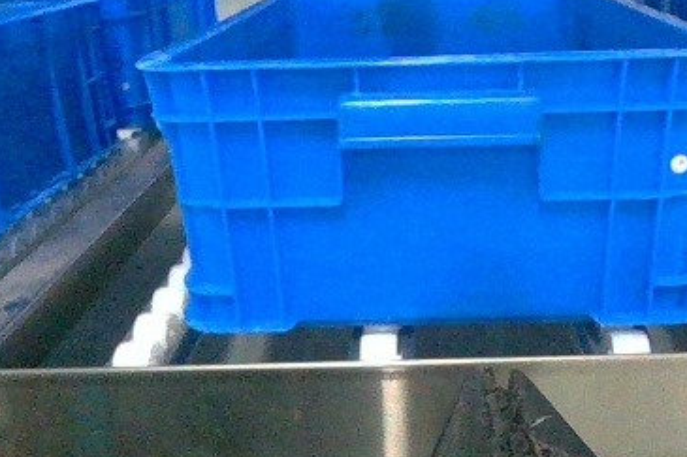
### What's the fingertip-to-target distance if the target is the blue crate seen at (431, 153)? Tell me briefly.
The distance from the fingertips to the blue crate seen at (431, 153) is 314 mm.

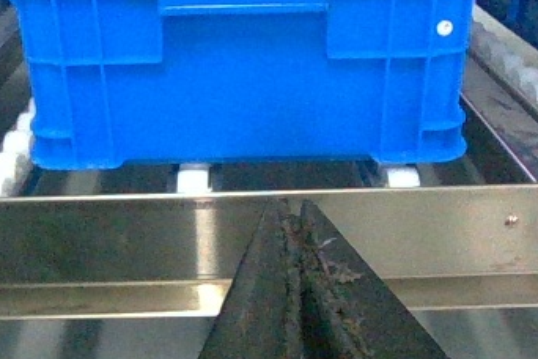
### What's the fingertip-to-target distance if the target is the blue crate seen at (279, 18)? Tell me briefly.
The distance from the fingertips to the blue crate seen at (279, 18) is 315 mm.

